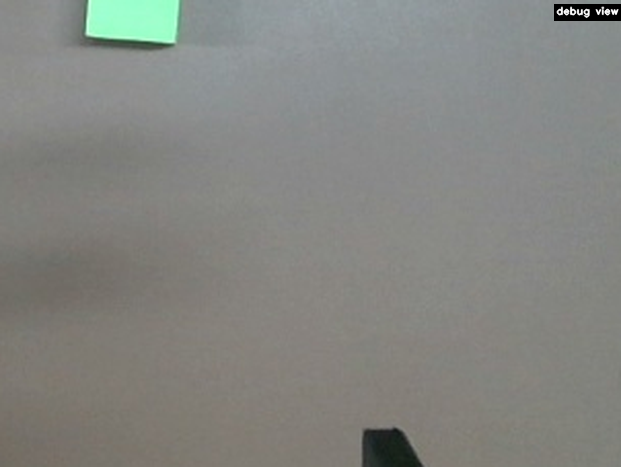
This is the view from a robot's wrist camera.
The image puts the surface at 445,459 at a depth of 69cm.
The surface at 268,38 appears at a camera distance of 59cm.
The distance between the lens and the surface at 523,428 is 70cm.
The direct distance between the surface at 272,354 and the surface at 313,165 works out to 15cm.
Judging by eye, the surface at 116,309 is 62cm from the camera.
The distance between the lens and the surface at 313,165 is 62cm.
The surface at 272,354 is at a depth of 65cm.
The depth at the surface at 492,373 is 68cm.
